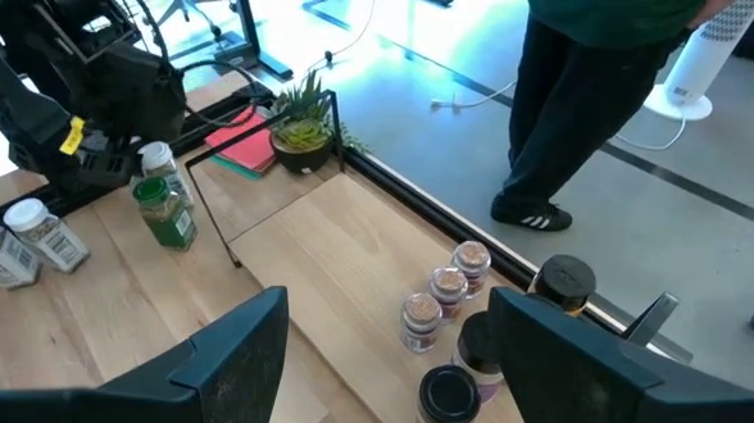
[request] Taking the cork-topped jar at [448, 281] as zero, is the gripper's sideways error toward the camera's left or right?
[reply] left
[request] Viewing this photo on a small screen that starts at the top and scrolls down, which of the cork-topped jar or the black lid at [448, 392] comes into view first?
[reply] the cork-topped jar
